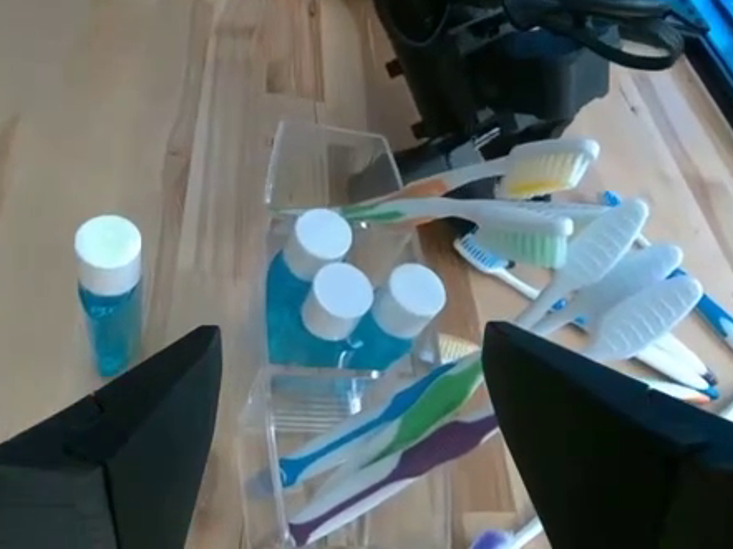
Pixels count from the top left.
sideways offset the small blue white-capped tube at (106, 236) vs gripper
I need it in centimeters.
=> 8.1 cm to the left
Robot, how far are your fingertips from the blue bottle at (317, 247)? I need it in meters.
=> 0.090 m
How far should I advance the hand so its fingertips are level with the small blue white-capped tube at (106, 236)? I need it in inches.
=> 3.1 in
